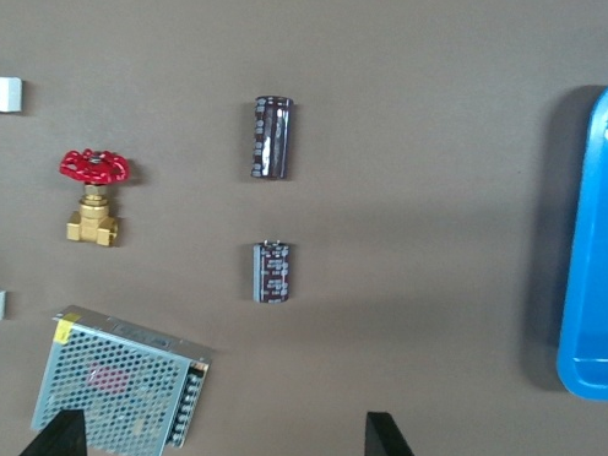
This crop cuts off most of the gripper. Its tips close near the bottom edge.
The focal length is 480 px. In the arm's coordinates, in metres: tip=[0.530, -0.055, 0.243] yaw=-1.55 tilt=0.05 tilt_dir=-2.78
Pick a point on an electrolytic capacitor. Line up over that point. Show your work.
Electrolytic capacitor: at (271, 112)
Where the gripper would land: (239, 292)
Error right in the picture: about 0.029 m
Error up in the picture: about 0.144 m
Picture right, in the arm's axes = (cos(yaw), sin(yaw)) = (cos(-1.55), sin(-1.55)) = (0.021, -1.000)
Picture up, in the arm's axes = (-sin(yaw), cos(yaw)) = (1.000, 0.021)
Move = error right * picture right + error up * picture up = 0.029 * (0.021, -1.000) + 0.144 * (1.000, 0.021) = (0.145, -0.026) m
Target = tip + move = (0.530, -0.055) + (0.145, -0.026) = (0.675, -0.081) m
Distance to move = sqrt(0.145^2 + (-0.026)^2) = 0.147 m
Lined up before the move (within 0.02 m)? 0.147 >= 0.02, so no
